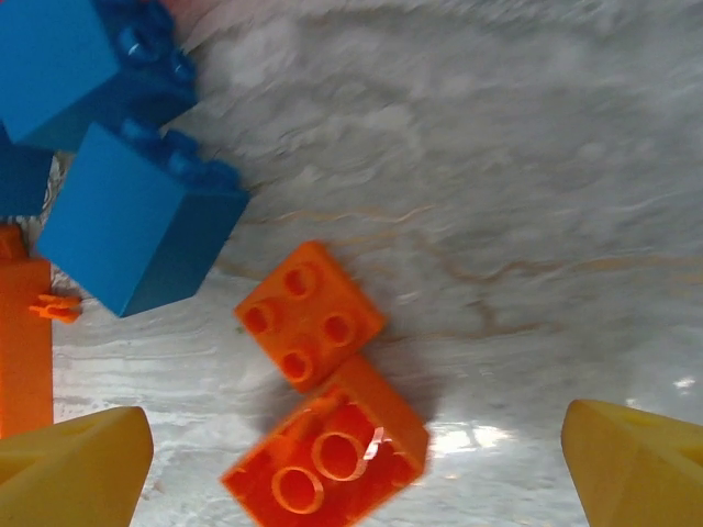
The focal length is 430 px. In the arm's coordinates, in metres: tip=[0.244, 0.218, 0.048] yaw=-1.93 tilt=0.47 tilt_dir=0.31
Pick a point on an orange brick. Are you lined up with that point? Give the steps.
Orange brick: pixel (309, 315)
Spot straight below the gripper: (373, 402)
Offset right in the picture ≈ -0.019 m
Offset up in the picture ≈ 0.020 m
Picture right, in the arm's axes = (cos(yaw), sin(yaw)) = (cos(-1.93), sin(-1.93)) = (-0.352, -0.936)
Picture up, in the arm's axes = (-sin(yaw), cos(yaw)) = (0.936, -0.352)
Move = offset right · picture right + offset up · picture up = -0.019 · (-0.352, -0.936) + 0.020 · (0.936, -0.352) = (0.025, 0.011) m
Goal = tip + move = (0.244, 0.218) + (0.025, 0.011) = (0.269, 0.229) m
Distance to move = √(0.025² + 0.011²) = 0.027 m
Lined up (within 0.02 m)? 0.027 ≥ 0.02, so no
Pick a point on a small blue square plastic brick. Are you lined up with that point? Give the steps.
Small blue square plastic brick: pixel (145, 214)
Spot straight below the gripper: (373, 402)
Offset right in the picture ≈ -0.051 m
Offset up in the picture ≈ 0.048 m
Picture right, in the arm's axes = (cos(yaw), sin(yaw)) = (cos(-1.93), sin(-1.93)) = (-0.352, -0.936)
Picture up, in the arm's axes = (-sin(yaw), cos(yaw)) = (0.936, -0.352)
Move = offset right · picture right + offset up · picture up = -0.051 · (-0.352, -0.936) + 0.048 · (0.936, -0.352) = (0.063, 0.031) m
Goal = tip + move = (0.244, 0.218) + (0.063, 0.031) = (0.307, 0.249) m
Distance to move = √(0.063² + 0.031²) = 0.070 m
Lined up (within 0.02 m)? 0.070 ≥ 0.02, so no
